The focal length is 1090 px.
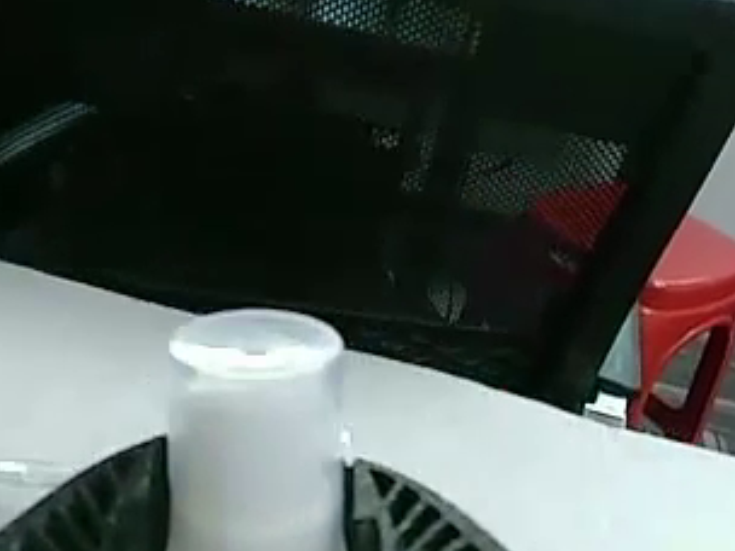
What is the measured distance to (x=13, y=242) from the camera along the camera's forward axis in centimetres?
70.5

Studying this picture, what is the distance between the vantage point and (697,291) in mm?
1435

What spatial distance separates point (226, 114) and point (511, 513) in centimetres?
29.8

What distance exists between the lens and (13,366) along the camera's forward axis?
1.614 feet

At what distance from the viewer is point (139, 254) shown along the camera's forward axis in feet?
2.337

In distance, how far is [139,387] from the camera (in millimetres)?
500

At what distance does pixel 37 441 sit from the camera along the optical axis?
0.451 metres

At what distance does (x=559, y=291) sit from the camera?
2.301 ft

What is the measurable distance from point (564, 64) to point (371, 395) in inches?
8.23

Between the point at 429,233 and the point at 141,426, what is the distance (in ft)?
0.889

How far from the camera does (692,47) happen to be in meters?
0.563

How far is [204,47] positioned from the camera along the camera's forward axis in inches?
24.21

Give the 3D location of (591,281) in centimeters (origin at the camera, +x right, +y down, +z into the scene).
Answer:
(14.1, 0.4, 70.1)

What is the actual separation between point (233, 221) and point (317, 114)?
99mm

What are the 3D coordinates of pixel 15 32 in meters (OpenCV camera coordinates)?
(-0.205, -0.142, 0.627)

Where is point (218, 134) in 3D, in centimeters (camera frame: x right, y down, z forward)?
(-9.0, -8.6, 66.0)

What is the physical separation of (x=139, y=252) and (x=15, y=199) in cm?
8.6
